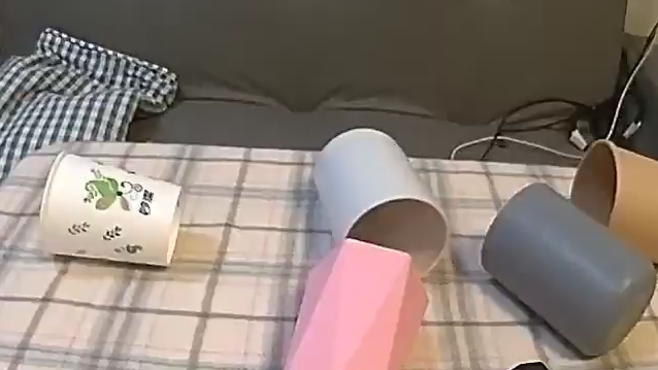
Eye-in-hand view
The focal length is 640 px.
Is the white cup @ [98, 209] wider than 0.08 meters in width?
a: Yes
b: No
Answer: b
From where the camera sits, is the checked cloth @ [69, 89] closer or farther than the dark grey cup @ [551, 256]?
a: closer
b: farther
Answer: b
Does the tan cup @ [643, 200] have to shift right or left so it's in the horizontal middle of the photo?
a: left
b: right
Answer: a
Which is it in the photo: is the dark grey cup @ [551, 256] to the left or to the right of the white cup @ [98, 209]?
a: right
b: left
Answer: a
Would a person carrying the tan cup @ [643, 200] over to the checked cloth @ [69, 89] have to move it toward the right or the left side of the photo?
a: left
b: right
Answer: a
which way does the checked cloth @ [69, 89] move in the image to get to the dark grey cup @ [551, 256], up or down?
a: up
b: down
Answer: b
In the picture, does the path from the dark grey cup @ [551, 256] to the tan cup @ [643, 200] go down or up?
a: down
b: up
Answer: b
